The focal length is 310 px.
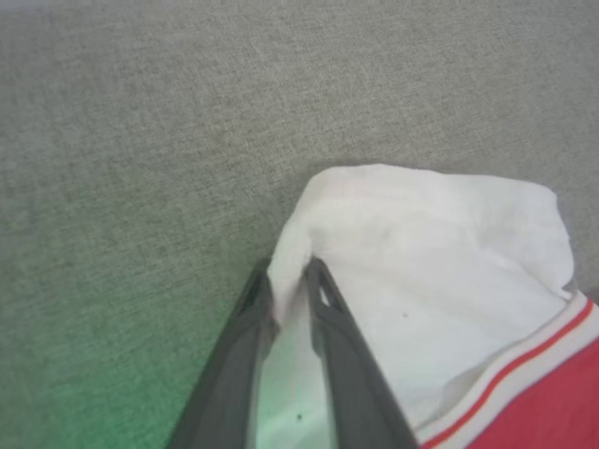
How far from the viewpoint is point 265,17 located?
11.5 centimetres

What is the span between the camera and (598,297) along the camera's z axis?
0.479ft

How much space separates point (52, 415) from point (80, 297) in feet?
0.111

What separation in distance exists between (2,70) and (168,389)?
112mm

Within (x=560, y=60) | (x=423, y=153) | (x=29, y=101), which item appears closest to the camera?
(x=29, y=101)

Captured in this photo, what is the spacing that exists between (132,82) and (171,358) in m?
0.090

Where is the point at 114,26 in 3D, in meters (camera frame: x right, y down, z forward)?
(-0.064, -0.068, 0.098)

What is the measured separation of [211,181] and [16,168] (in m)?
0.057

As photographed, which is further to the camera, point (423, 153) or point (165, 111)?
point (423, 153)

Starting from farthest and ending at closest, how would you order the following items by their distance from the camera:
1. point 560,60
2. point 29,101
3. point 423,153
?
point 560,60 > point 423,153 > point 29,101

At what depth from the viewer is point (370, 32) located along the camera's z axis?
127mm

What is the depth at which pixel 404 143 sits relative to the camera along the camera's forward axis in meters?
0.123

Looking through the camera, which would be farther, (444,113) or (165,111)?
(444,113)

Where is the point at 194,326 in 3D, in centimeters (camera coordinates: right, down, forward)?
(-3.3, 3.2, 9.5)

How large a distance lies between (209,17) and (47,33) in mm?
54

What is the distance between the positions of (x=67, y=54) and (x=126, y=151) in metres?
0.038

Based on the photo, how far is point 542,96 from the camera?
0.153 metres

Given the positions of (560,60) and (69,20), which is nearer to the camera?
(69,20)

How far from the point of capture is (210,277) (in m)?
0.097

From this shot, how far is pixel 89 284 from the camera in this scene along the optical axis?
8.8cm

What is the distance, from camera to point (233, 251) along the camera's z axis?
10.0cm

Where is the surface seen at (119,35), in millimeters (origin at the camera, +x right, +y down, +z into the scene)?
(-62, -65, 98)

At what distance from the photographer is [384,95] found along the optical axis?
124mm
